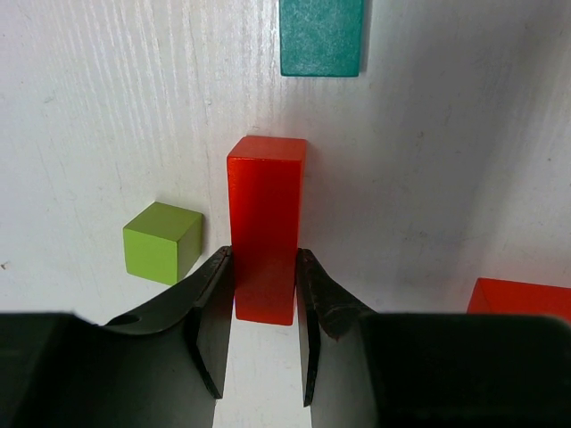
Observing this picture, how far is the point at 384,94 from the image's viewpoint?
12.0 cm

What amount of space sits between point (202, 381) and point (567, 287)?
0.474 ft

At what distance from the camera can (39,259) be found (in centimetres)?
20.4

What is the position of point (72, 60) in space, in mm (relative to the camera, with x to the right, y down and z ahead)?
(-83, -64, 140)

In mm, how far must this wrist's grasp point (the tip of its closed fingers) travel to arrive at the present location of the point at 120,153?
80

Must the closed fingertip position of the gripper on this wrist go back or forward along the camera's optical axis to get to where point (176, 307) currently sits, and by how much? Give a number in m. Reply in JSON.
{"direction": "back", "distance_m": 0.066}

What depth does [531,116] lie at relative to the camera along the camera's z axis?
113mm

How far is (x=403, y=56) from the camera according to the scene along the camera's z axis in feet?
0.371

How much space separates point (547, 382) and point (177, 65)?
138mm

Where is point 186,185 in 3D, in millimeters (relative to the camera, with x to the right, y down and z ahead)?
(-41, -14, 156)

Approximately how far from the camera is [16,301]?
0.230m

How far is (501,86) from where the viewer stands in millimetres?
111

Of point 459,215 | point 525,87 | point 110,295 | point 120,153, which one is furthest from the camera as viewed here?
point 110,295

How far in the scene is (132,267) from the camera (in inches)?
6.04

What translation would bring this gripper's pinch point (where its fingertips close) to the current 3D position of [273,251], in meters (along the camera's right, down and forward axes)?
(0.003, -0.004, -0.018)

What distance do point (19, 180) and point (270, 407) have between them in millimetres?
195

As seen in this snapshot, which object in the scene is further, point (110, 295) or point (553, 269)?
point (110, 295)

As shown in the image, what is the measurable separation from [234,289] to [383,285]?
68 millimetres

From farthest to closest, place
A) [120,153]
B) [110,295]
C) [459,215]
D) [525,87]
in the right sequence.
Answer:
[110,295] → [120,153] → [459,215] → [525,87]

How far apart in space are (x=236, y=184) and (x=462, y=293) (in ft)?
0.355

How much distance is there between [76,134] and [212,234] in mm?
76

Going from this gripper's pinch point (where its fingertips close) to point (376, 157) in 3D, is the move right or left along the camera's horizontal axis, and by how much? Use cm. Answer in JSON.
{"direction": "right", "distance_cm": 4.2}

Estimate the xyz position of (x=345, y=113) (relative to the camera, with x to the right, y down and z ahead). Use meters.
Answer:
(0.024, -0.037, 0.126)

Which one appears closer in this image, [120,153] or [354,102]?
[354,102]

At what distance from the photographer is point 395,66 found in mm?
115

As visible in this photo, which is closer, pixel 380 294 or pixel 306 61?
pixel 306 61

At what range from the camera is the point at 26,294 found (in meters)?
0.224
